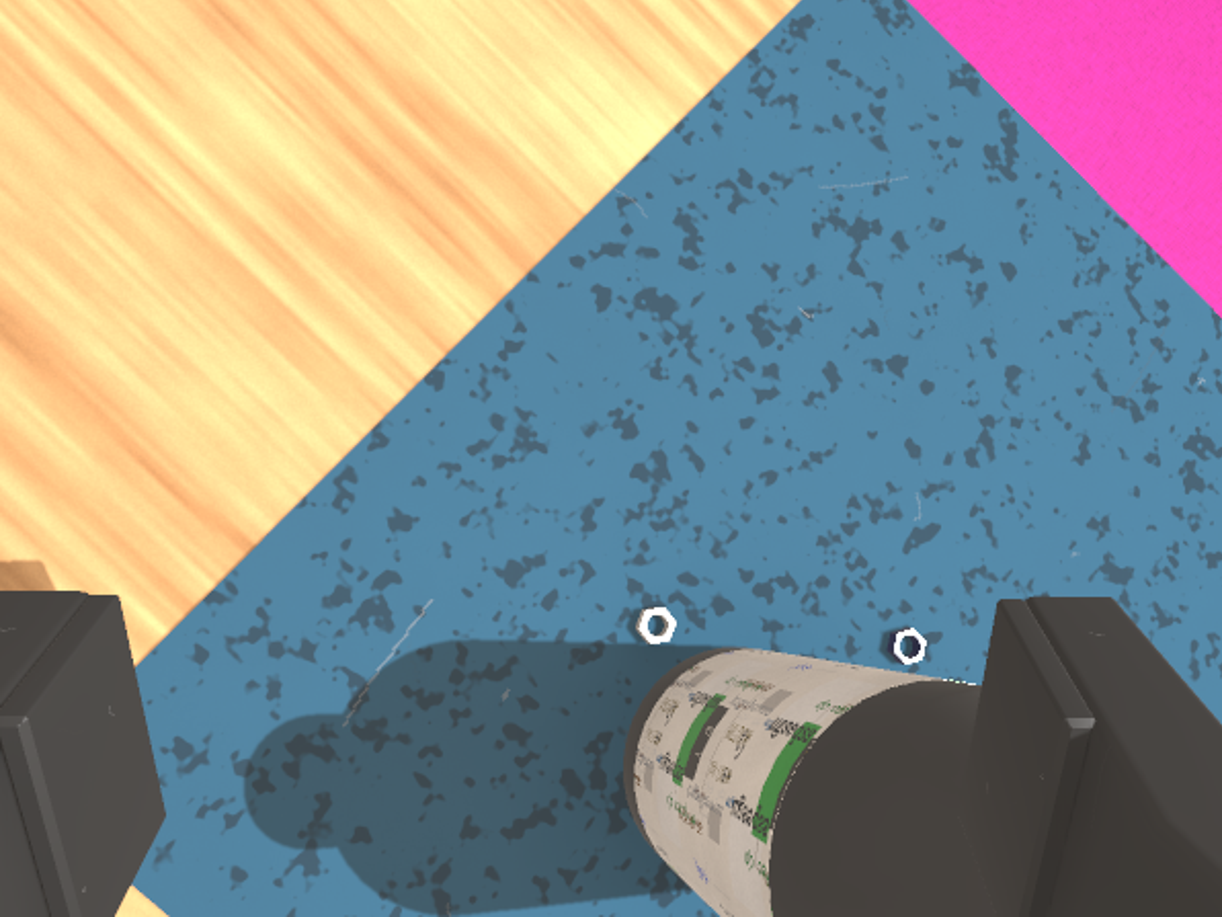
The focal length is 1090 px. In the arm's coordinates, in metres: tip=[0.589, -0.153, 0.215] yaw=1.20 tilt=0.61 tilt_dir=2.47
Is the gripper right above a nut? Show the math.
Nut: pixel (644, 624)
Spot straight below the gripper: (440, 625)
Gap right in the picture ~ 0.057 m
Gap up in the picture ~ 0.001 m
Picture right, in the arm's axes = (cos(yaw), sin(yaw)) = (cos(1.20), sin(1.20)) = (0.362, 0.932)
Picture up, in the arm's axes = (-sin(yaw), cos(yaw)) = (-0.932, 0.362)
Move = gap right * picture right + gap up * picture up = 0.057 * (0.362, 0.932) + 0.001 * (-0.932, 0.362) = (0.020, 0.053) m
Goal = tip + move = (0.589, -0.153) + (0.020, 0.053) = (0.609, -0.100) m
Distance to move = sqrt(0.020**2 + 0.053**2) = 0.057 m
Lined up (within 0.02 m)? 0.057 >= 0.02, so no
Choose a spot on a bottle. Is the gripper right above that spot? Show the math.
Bottle: pixel (806, 786)
Spot straight below the gripper: (440, 625)
Gap right in the picture ~ 0.056 m
Gap up in the picture ~ -0.023 m
Picture right, in the arm's axes = (cos(yaw), sin(yaw)) = (cos(1.20), sin(1.20)) = (0.362, 0.932)
Picture up, in the arm's axes = (-sin(yaw), cos(yaw)) = (-0.932, 0.362)
Move = gap right * picture right + gap up * picture up = 0.056 * (0.362, 0.932) + (-0.023) * (-0.932, 0.362) = (0.042, 0.044) m
Goal = tip + move = (0.589, -0.153) + (0.042, 0.044) = (0.631, -0.109) m
Distance to move = sqrt(0.042**2 + 0.044**2) = 0.061 m
Lined up (within 0.02 m)? 0.061 >= 0.02, so no
